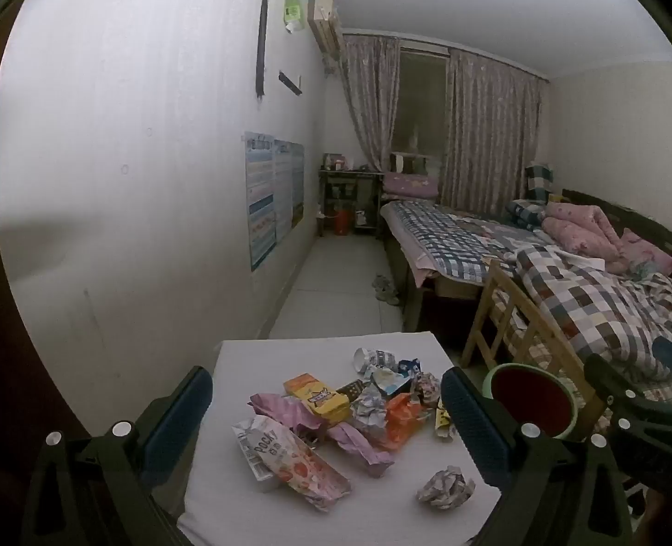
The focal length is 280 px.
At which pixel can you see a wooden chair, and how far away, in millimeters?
(546, 329), 635 millimeters

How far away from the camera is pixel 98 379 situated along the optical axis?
34.2 centimetres

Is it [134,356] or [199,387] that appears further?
[134,356]

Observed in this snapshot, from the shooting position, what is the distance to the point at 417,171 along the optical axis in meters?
3.19

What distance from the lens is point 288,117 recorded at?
153.5 cm

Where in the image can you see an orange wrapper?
(403, 422)

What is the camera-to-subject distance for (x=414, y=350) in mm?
663

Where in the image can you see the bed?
[442, 230]

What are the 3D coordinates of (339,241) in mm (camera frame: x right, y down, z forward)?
(41, -327, 2957)

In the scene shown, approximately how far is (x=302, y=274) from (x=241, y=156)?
50.77 inches

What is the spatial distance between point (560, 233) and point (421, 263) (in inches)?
53.15

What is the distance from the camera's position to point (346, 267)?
2.31 metres

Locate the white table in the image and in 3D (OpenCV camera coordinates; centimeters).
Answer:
(244,525), at (-12.5, 34.7, 25.9)

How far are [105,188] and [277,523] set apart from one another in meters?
0.60

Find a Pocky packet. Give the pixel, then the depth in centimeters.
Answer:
[290,465], 31.1 centimeters

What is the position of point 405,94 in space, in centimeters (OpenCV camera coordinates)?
(84.1, -213.6, 284.2)

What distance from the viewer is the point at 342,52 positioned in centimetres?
260.5

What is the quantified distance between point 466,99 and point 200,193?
133.37 inches

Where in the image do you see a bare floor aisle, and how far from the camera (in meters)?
(336, 281), 2.072 meters

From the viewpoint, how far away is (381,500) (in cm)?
31.6

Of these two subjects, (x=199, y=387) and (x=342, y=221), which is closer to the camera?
(x=199, y=387)

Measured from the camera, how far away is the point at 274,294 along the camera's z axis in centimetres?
154.1

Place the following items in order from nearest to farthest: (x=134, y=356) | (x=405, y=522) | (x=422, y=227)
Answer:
(x=405, y=522) → (x=134, y=356) → (x=422, y=227)
